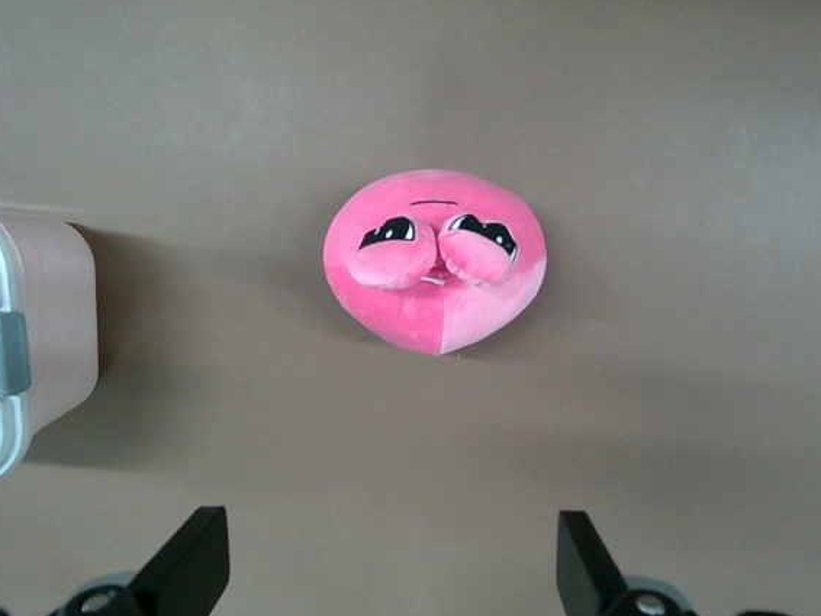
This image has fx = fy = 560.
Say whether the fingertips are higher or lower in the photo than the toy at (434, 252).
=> lower
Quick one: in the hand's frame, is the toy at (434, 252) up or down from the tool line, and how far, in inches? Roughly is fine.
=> 3in up
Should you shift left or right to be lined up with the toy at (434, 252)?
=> right
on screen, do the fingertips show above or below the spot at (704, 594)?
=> above
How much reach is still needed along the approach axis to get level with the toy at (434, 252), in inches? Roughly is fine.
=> 9in
